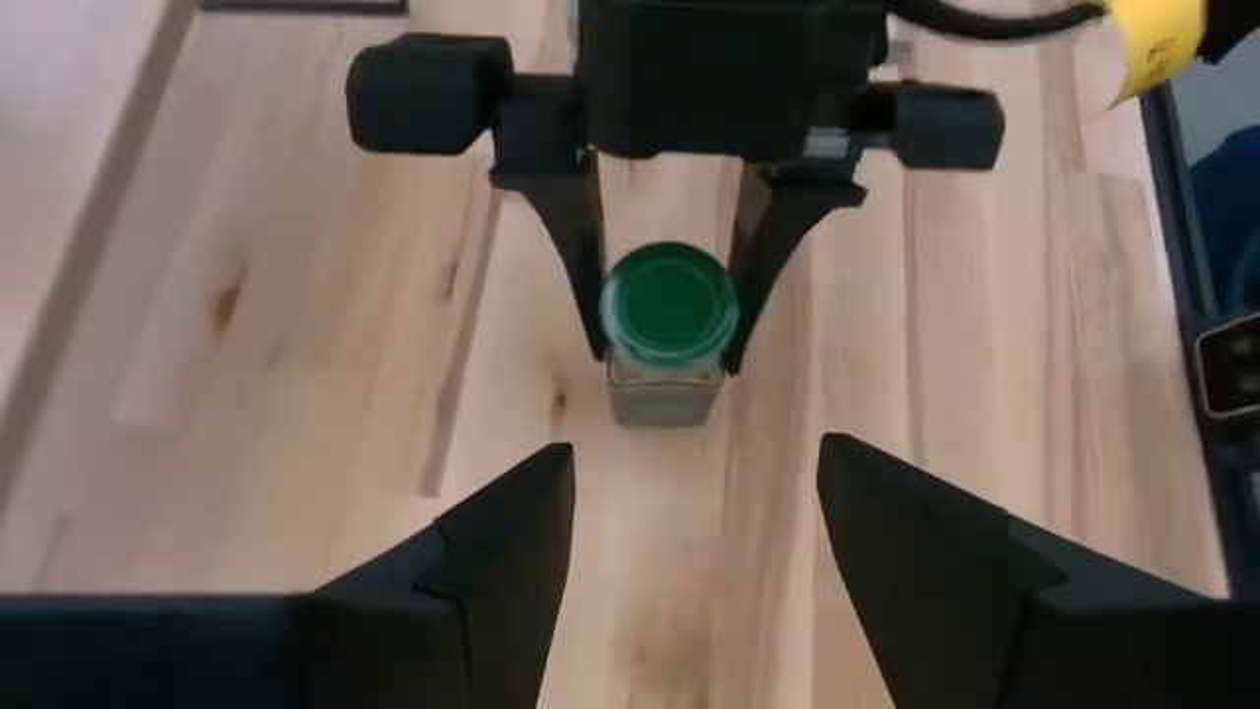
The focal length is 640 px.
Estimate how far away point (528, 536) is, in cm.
8.3
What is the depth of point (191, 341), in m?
0.330
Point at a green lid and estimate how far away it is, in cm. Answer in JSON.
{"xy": [666, 302], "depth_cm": 20.8}
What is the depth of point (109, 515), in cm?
30.1
